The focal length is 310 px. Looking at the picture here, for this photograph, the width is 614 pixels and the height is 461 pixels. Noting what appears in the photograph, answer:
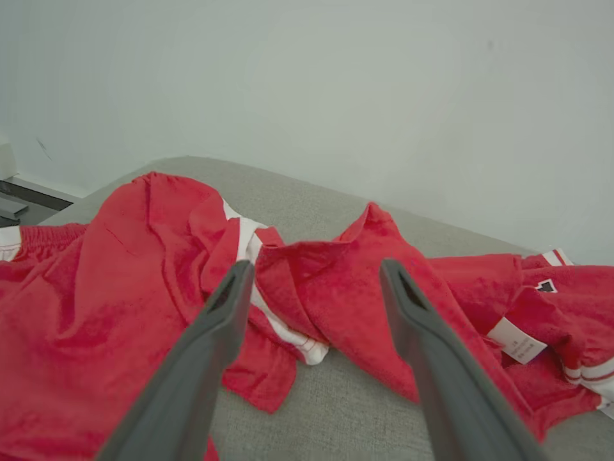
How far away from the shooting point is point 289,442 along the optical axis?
172 millimetres

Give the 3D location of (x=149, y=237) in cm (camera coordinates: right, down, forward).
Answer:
(-11.8, 0.5, 23.7)

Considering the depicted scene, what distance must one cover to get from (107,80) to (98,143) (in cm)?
14.4

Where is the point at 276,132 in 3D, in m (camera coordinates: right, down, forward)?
(-0.059, -0.186, 0.600)

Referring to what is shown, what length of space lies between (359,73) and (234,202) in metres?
0.337

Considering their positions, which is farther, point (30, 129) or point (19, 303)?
point (30, 129)

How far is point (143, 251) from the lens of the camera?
21.3cm

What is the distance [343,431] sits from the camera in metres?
0.179

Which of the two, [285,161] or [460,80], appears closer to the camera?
[460,80]

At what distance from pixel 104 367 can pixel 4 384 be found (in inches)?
1.58

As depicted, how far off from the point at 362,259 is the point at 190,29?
0.546 meters

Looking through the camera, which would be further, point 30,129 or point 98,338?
point 30,129

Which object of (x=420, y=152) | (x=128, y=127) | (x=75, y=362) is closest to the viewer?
(x=75, y=362)

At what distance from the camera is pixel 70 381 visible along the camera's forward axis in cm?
14.8

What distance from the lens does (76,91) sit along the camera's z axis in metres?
0.625

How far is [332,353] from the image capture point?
0.213m

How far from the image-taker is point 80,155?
701mm

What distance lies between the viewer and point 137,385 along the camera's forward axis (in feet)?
0.502

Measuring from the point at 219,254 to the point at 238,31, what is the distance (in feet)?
1.548

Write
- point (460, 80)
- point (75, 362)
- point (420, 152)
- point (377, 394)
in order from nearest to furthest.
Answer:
point (75, 362)
point (377, 394)
point (460, 80)
point (420, 152)

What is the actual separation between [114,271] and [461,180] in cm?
57.6

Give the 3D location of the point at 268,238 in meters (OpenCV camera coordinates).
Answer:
(-0.028, 0.006, 0.230)

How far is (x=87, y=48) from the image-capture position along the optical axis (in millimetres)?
577
